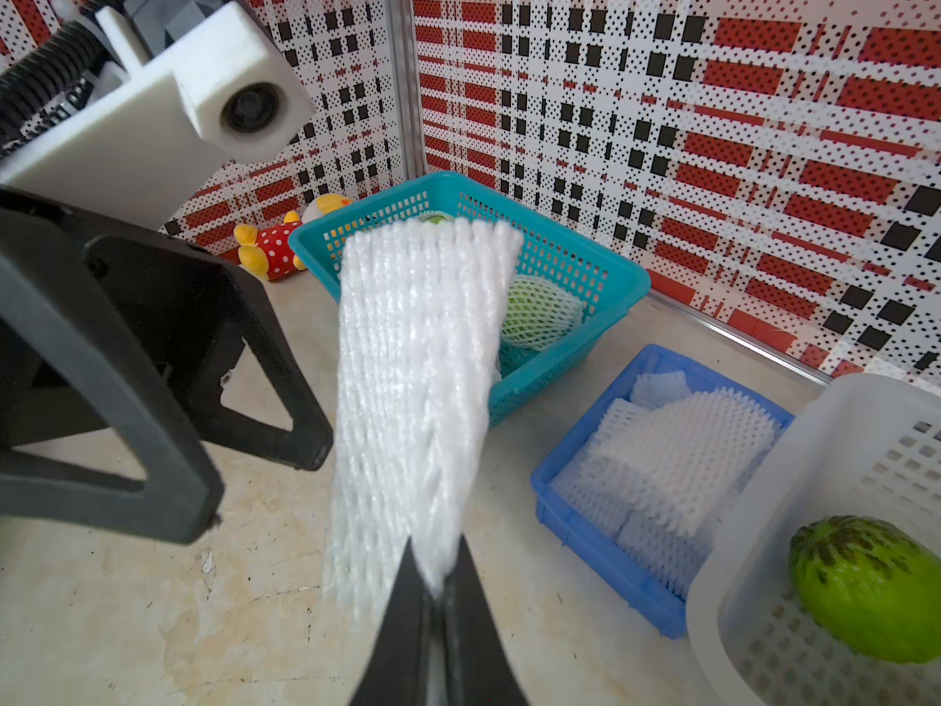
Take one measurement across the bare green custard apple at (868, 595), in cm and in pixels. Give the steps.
Actual size ≈ 7.2 cm
Edge pixels: (839, 638), (909, 537)
Size in the image = √((909 − 839)² + (638 − 537)²) = 123 px
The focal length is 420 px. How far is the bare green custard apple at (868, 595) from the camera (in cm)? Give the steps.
Distance from the camera = focal length × actual size ÷ size in the image = 420 × 7.2 ÷ 123 = 24.6 cm
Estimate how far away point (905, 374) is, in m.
0.42
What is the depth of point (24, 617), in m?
0.34
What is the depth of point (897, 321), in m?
0.41
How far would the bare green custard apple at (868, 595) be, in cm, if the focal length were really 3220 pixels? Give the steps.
Distance from the camera = focal length × actual size ÷ size in the image = 3220 × 7.2 ÷ 123 = 188.5 cm
